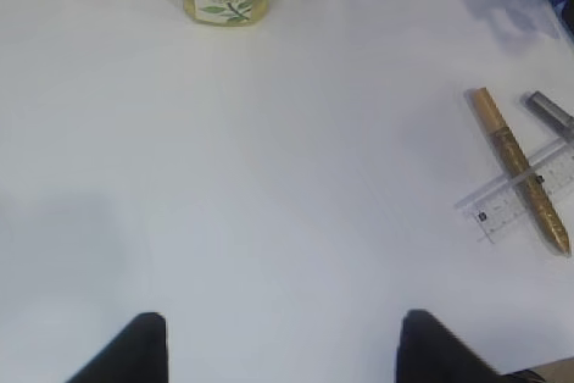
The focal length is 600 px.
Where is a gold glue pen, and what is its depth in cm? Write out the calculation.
Location: (511, 154)
Edge pixels: (475, 92), (567, 254)
Span in the image = sqrt((567 - 475)^2 + (254 - 92)^2) = 186 px
Physical span ≈ 12.8 cm
Distance = focal length * physical span / span in the image = 600 * 12.8 / 186 = 41.3 cm
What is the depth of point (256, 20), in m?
0.43
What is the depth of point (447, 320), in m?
0.40
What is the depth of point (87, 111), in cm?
40.7
